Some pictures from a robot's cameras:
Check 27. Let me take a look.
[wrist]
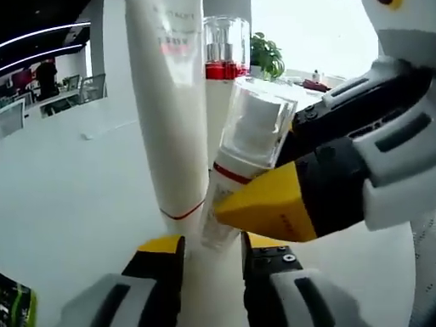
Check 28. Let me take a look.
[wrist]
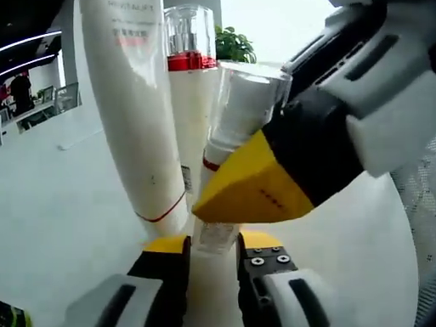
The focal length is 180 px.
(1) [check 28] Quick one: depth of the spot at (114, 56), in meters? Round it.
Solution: 0.06 meters.
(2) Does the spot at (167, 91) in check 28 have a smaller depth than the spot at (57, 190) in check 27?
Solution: Yes.
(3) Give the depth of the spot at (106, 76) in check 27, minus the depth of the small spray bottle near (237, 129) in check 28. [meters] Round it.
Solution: 1.95 meters.
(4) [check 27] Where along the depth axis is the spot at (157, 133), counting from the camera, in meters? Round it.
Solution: 0.09 meters.
